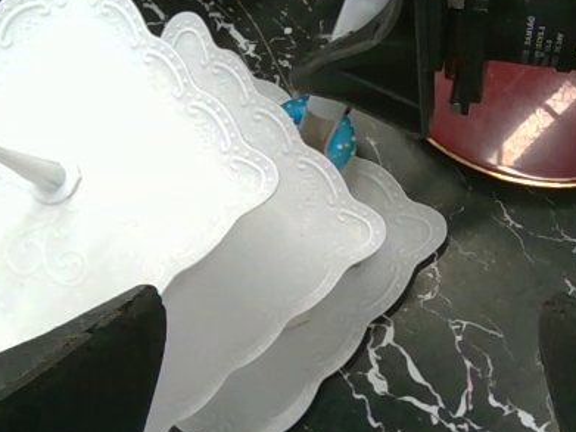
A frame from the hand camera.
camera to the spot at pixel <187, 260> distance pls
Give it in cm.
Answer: Its depth is about 24.9 centimetres.
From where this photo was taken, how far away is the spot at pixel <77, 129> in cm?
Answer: It's roughly 27.6 centimetres from the lens.
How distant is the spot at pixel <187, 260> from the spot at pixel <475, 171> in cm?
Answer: Close to 30.4 centimetres.
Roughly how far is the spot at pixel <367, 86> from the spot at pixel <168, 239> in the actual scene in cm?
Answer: Straight line: 12.6 centimetres.
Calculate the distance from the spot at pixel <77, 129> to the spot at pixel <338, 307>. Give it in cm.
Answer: They're about 26.5 centimetres apart.
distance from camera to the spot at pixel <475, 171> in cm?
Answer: The spot at pixel <475, 171> sits about 48.5 centimetres away.
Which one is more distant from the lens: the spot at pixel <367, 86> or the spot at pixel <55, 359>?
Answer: I'd go with the spot at pixel <367, 86>.
